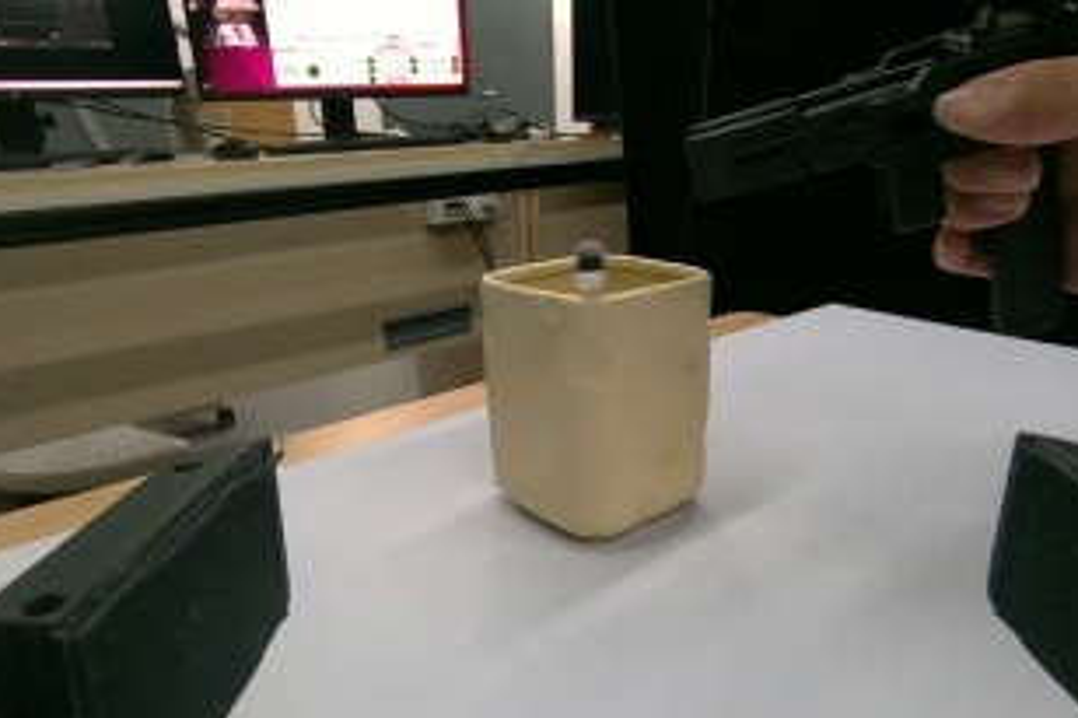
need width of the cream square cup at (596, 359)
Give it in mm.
97 millimetres
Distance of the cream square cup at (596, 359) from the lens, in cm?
29.3 centimetres
